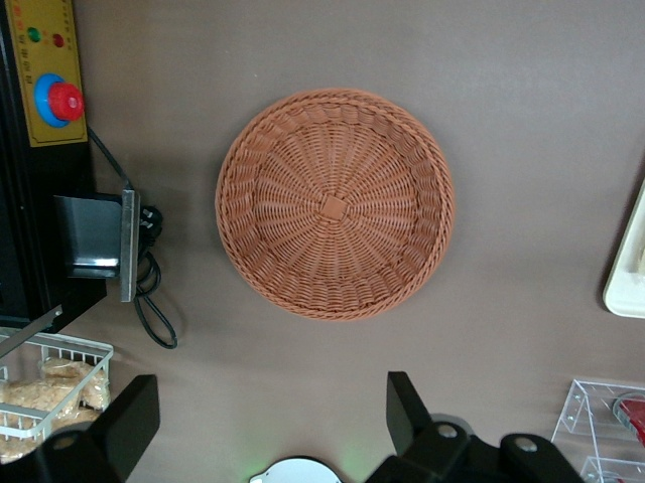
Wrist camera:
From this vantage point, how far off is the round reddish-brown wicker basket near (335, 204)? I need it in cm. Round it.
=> That's 52cm.
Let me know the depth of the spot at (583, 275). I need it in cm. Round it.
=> 54cm.
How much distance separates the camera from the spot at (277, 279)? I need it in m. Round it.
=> It's about 0.54m away.
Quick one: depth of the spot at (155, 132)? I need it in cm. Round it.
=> The spot at (155, 132) sits about 52cm away.
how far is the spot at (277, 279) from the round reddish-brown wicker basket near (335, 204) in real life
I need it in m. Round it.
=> I get 0.13m.
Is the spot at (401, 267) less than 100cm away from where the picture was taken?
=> Yes.
